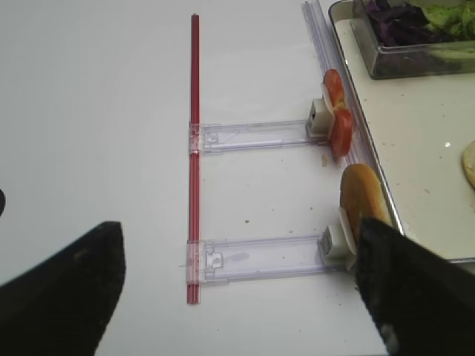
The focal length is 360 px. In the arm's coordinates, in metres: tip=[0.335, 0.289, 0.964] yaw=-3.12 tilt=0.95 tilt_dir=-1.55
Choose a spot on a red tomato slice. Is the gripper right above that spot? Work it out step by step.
Red tomato slice: at (340, 139)
Going straight down, the gripper lands at: (237, 336)
Gap right in the image ≈ 0.099 m
Gap up in the image ≈ 0.163 m
Image right, in the arm's axes = (cos(yaw), sin(yaw)) = (cos(-3.12), sin(-3.12)) = (-1.000, -0.022)
Image up, in the arm's axes = (-sin(yaw), cos(yaw)) = (0.022, -1.000)
Move = gap right · image right + gap up · image up = 0.099 · (-1.000, -0.022) + 0.163 · (0.022, -1.000) = (-0.095, -0.165) m
New position = tip + move = (0.335, 0.289) + (-0.095, -0.165) = (0.240, 0.124) m
Distance to move = √((-0.095)² + (-0.165)²) = 0.190 m
Lined up (within 0.02 m)? 0.190 ≥ 0.02, so no
